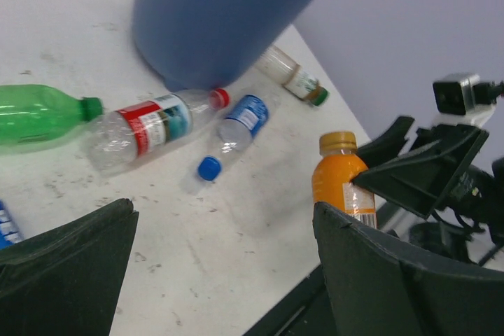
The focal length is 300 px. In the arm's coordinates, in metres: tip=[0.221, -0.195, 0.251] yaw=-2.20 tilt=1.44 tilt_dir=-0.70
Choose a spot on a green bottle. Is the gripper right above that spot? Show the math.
Green bottle: pixel (8, 115)
Going straight down, the gripper lands at: (115, 283)
Gap right in the picture ≈ -0.143 m
Gap up in the picture ≈ 0.136 m
Picture right, in the arm's axes = (cos(yaw), sin(yaw)) = (cos(-2.20), sin(-2.20)) = (-0.589, -0.808)
Picture up, in the arm's axes = (-sin(yaw), cos(yaw)) = (0.808, -0.589)
Move = gap right * picture right + gap up * picture up = -0.143 * (-0.589, -0.808) + 0.136 * (0.808, -0.589) = (0.194, 0.035) m
New position = tip + move = (0.221, -0.195) + (0.194, 0.035) = (0.415, -0.160) m
Distance to move = sqrt(0.194^2 + 0.035^2) = 0.197 m
Lined up (within 0.02 m)? 0.197 >= 0.02, so no
